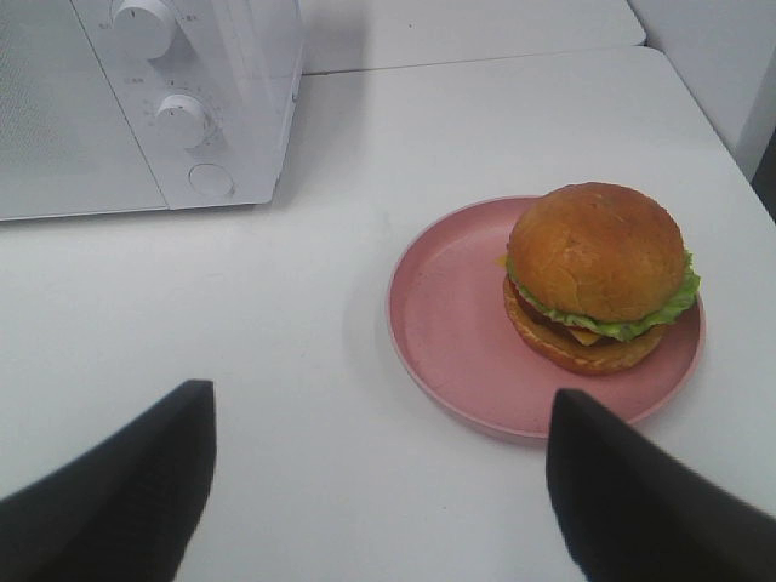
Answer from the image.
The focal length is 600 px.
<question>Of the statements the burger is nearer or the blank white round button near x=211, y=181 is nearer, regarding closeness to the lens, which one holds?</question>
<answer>the burger is nearer</answer>
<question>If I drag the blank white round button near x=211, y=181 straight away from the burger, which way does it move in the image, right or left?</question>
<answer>left</answer>
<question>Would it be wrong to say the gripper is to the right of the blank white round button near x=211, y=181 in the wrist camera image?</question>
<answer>no</answer>
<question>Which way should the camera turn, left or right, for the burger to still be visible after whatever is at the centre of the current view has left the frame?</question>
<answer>right</answer>
